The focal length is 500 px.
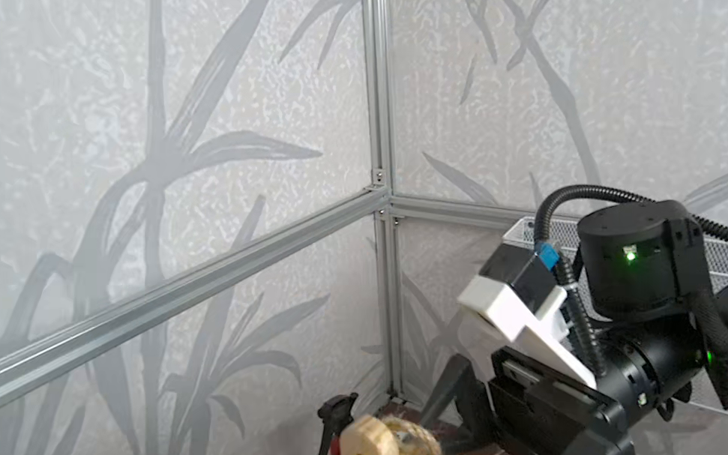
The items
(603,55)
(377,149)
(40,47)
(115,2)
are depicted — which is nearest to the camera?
(40,47)

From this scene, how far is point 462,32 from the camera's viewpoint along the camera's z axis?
2.565ft

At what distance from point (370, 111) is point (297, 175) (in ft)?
0.674

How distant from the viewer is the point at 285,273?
2.525 feet

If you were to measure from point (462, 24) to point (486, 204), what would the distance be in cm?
27.1

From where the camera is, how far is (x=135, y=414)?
592mm

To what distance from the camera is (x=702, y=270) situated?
309mm

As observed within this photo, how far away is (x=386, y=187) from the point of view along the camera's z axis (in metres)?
0.918

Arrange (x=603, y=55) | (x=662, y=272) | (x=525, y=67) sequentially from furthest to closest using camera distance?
1. (x=525, y=67)
2. (x=603, y=55)
3. (x=662, y=272)

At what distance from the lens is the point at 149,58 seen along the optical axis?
550mm

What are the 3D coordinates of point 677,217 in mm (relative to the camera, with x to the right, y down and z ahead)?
(196, -6, 307)

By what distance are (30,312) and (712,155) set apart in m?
0.799

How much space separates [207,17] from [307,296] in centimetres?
41.0

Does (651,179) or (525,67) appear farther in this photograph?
(525,67)

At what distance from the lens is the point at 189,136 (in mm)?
604

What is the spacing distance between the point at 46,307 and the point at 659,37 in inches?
30.10

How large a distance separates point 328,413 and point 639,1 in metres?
0.652

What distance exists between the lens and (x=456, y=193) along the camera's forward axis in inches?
34.11

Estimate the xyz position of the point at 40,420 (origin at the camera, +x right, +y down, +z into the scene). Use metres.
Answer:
(-0.317, 0.177, 0.507)

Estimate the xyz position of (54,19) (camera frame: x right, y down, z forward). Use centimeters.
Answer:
(-28.2, -17.8, 47.1)

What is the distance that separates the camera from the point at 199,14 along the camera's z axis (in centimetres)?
59.4

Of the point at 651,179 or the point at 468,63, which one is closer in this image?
the point at 651,179
